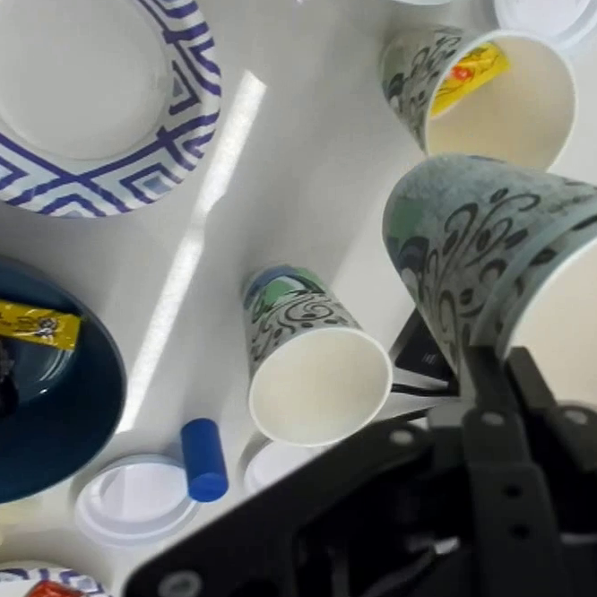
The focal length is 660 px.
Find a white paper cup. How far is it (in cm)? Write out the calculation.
Pixel: (320, 363)
Edge pixels: (248, 358), (386, 352)
Size in pixels = √((386 - 248)² + (358 - 352)²) = 138 px
Real size ≈ 8.1 cm
Depth = focal length × real size / size in pixels = 660 × 8.1 / 138 = 38.7 cm
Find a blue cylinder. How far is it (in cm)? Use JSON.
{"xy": [201, 444], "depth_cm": 49.6}
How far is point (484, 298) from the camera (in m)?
0.17
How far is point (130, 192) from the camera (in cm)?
37.7
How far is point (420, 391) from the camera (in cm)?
56.7
